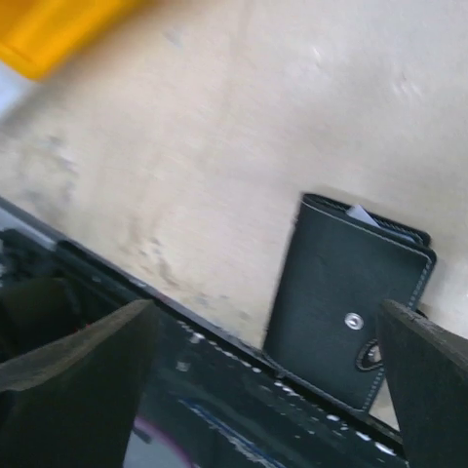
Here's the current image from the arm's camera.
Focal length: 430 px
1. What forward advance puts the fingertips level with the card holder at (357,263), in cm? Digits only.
6.1
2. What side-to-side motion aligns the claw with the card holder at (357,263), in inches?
1.9 to the right
